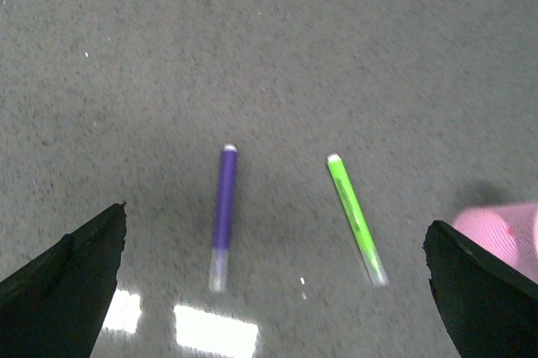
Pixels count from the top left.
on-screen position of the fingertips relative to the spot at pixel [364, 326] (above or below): Above
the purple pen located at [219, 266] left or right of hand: Left
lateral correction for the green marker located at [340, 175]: Right
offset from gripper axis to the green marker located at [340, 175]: Right: 9.0 centimetres; down: 14.5 centimetres
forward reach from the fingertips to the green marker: 22.6 centimetres
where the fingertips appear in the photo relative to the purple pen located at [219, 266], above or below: Above
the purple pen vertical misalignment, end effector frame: Down: 19.0 centimetres
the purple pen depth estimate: 32.7 centimetres
